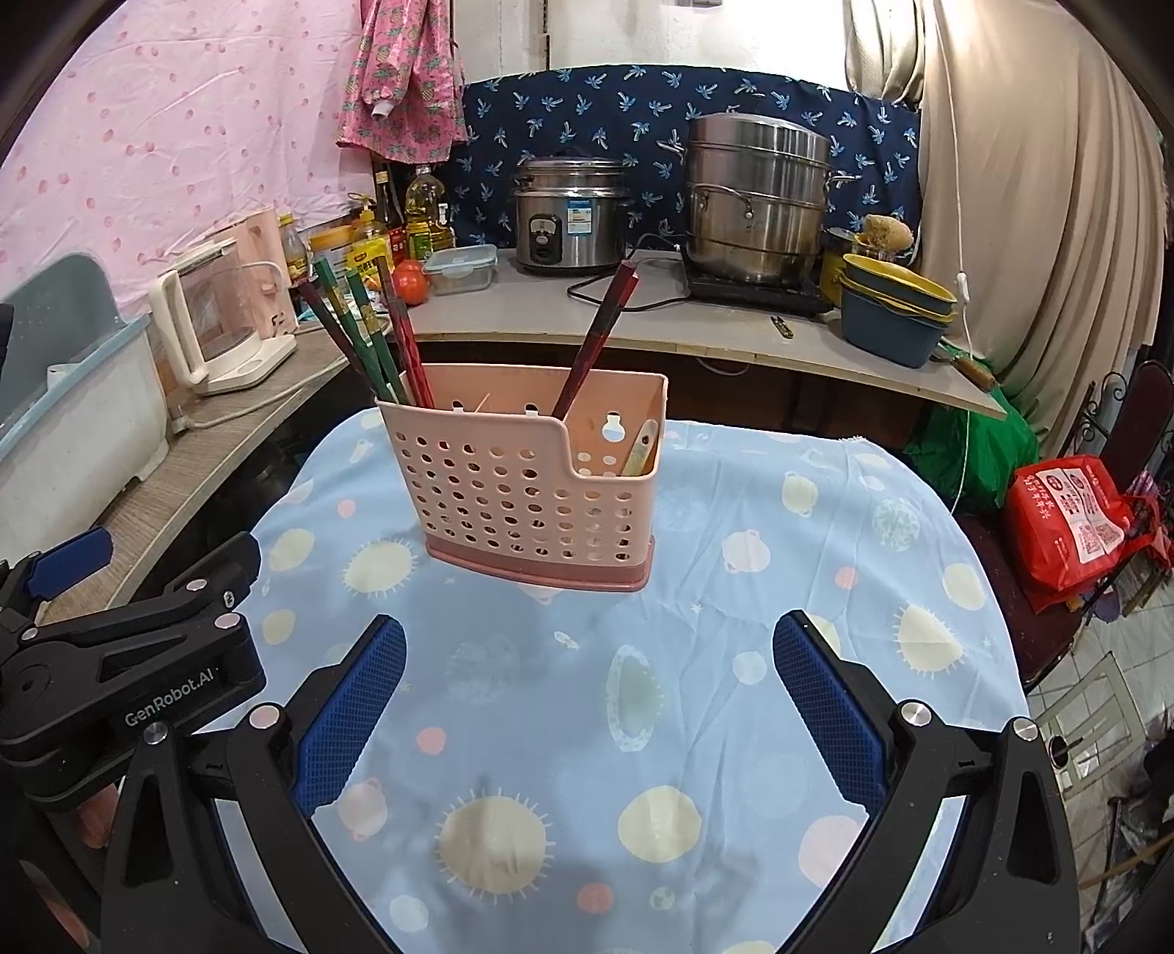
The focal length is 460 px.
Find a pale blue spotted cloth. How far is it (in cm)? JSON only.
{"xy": [580, 773], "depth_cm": 23.1}
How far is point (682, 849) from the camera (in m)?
0.19
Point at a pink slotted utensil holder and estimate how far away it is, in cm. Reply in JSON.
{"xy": [519, 494], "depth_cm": 28.9}
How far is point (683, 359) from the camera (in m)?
0.72
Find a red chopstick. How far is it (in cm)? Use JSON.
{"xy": [625, 276], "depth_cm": 24.8}
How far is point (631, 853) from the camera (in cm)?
19.1
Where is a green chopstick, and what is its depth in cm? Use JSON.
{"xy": [360, 339], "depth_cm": 24.3}
